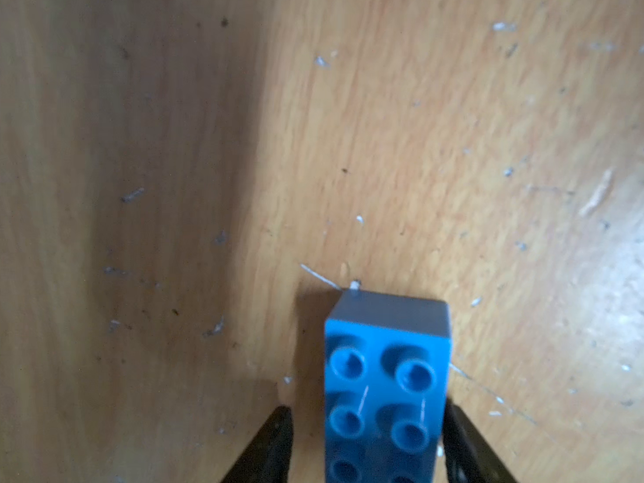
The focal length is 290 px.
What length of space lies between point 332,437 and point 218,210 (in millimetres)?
72

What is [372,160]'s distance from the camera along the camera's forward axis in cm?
8.0

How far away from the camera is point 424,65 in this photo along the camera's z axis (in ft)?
0.231

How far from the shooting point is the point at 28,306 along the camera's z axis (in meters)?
0.138

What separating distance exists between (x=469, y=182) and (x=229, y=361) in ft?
0.325

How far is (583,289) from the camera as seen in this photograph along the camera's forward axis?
0.227 ft

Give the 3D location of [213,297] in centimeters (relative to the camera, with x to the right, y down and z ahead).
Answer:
(-3.7, 1.9, 10.8)

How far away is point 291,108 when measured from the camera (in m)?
0.084

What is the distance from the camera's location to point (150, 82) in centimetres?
9.6

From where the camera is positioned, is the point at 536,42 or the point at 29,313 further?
the point at 29,313

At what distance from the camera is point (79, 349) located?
0.136 m

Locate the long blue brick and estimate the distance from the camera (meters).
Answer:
(385, 396), 0.073 meters

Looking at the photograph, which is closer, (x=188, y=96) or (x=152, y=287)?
(x=188, y=96)

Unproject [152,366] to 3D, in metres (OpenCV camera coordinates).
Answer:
(-0.066, 0.047, 0.125)

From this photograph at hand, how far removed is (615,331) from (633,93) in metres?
0.055

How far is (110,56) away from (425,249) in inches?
4.20

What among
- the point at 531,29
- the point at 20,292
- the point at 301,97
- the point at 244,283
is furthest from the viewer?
the point at 20,292

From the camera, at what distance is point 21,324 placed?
143mm
